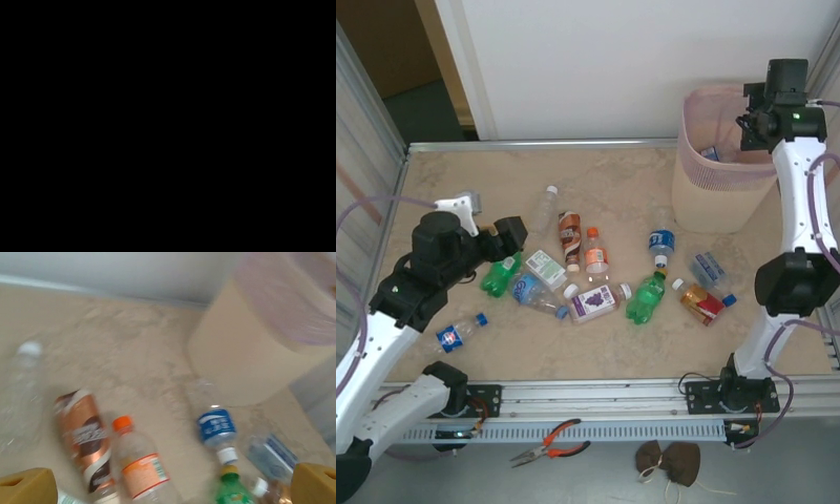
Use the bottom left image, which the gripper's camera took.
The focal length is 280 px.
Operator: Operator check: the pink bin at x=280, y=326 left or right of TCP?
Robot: right
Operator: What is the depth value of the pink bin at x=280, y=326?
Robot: about 45.1cm
